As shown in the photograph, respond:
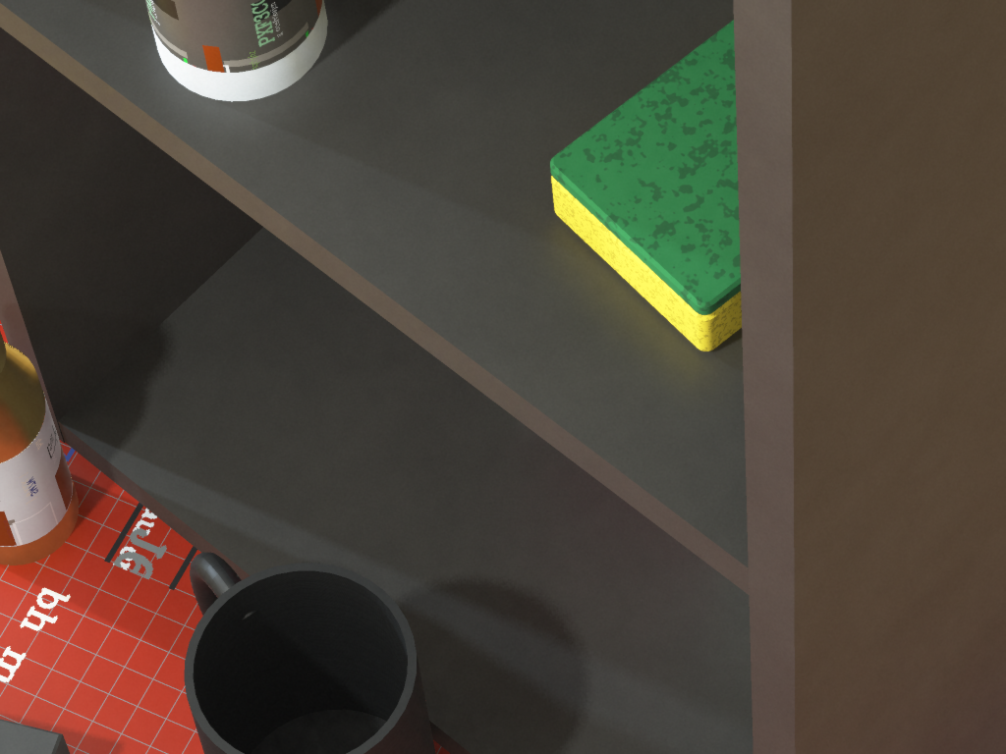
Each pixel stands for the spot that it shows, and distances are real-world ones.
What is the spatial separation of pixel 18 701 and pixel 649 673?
228mm

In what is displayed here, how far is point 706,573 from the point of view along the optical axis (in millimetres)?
1438

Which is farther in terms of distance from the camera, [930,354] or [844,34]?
[930,354]

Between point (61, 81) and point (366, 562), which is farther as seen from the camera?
point (366, 562)

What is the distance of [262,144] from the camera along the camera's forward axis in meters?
1.170

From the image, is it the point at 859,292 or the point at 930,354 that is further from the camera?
the point at 930,354

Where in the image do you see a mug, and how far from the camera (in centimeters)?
(302, 664), 140.0 centimeters

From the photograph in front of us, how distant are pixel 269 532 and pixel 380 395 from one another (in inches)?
2.69

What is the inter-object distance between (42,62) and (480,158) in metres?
0.227

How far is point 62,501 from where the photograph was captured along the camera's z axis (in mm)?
1461

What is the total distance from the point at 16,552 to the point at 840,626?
433 millimetres

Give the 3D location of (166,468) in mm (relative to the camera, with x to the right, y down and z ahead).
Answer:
(-123, 34, 1474)

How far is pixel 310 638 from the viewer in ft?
4.543

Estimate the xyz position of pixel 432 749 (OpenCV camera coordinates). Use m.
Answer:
(-0.024, 0.127, 1.378)

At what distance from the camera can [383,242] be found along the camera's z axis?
1151 millimetres

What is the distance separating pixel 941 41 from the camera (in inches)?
36.33

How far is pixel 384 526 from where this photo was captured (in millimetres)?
1456

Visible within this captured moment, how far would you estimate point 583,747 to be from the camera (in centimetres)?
140.8
